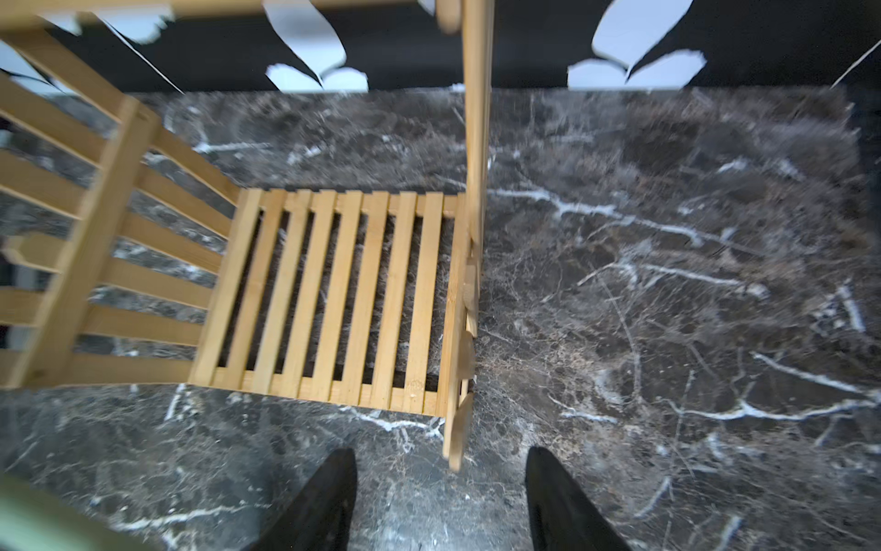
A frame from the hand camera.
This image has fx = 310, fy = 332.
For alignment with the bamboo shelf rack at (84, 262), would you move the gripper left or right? Left.
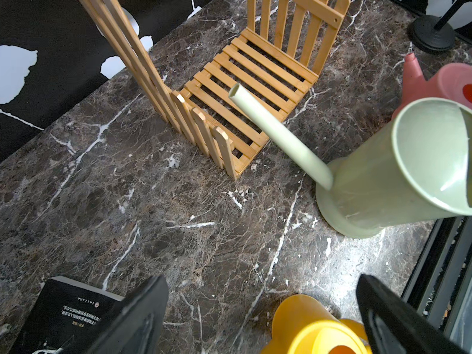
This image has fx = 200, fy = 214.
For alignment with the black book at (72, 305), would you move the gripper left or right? Left.
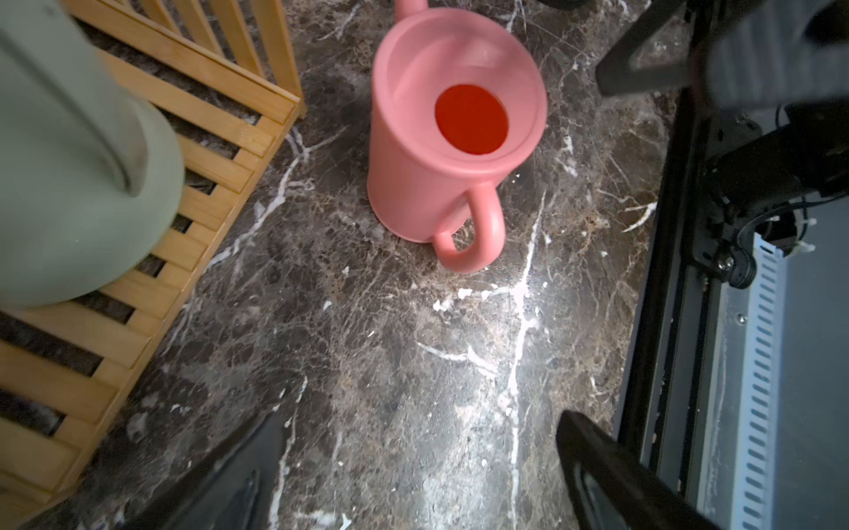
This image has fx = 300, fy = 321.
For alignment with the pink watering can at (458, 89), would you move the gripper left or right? Right.
